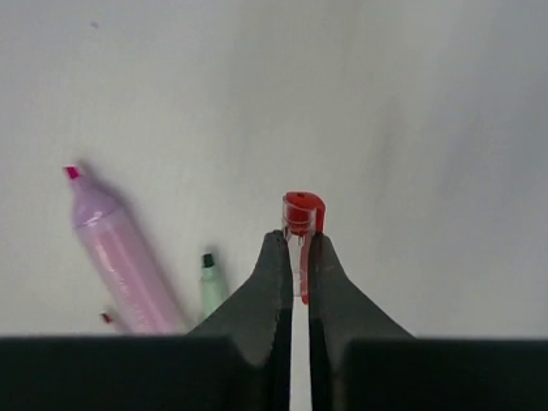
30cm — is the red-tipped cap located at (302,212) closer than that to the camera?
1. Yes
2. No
1
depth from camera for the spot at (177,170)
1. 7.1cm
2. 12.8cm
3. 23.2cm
3
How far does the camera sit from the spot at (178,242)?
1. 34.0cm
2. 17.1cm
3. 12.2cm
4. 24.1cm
4
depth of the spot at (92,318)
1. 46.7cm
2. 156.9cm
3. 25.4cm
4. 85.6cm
3
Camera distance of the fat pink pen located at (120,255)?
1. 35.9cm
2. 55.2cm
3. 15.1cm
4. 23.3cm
4
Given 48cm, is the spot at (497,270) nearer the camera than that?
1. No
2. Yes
2
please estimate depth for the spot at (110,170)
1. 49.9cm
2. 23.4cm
2
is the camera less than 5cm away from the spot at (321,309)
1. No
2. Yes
1
